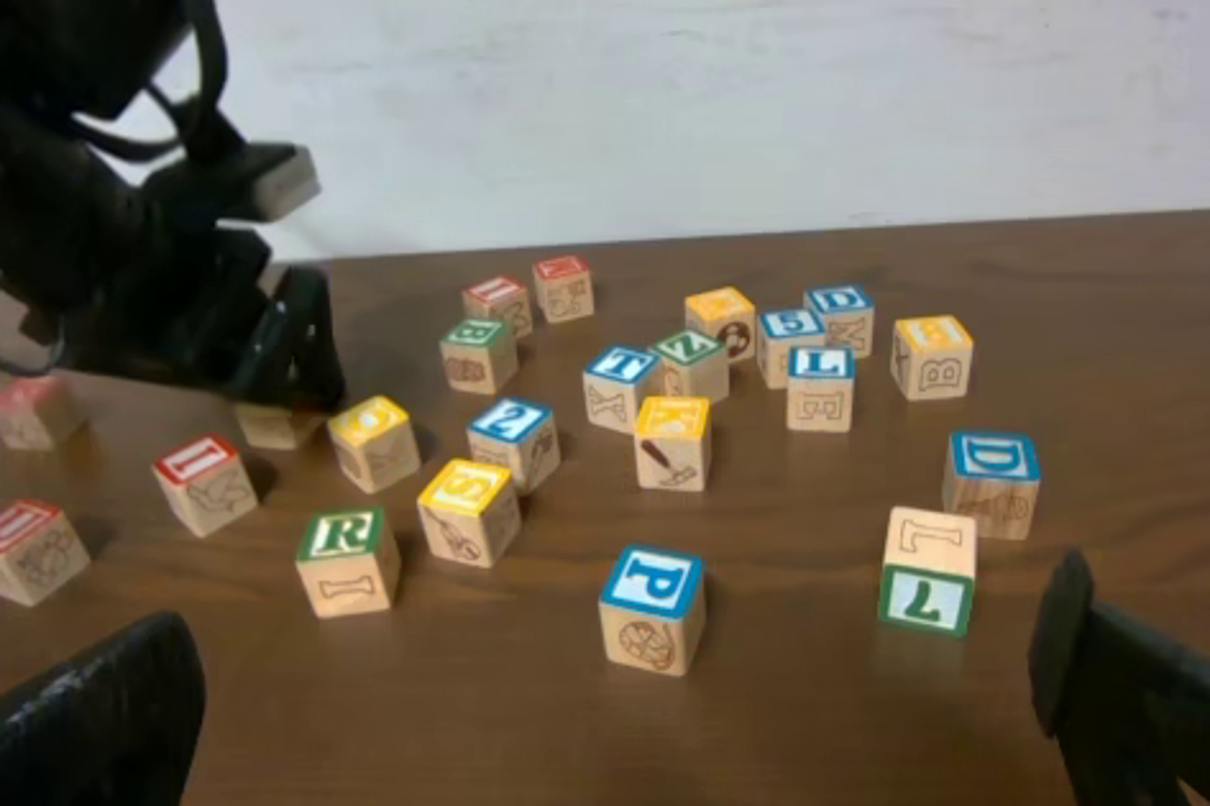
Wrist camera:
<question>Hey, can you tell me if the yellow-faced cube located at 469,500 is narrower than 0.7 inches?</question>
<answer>No.</answer>
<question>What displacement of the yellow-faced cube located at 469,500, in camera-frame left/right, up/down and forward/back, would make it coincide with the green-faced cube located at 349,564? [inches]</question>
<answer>1.7 to the left / 0.9 down / 0.7 back</answer>
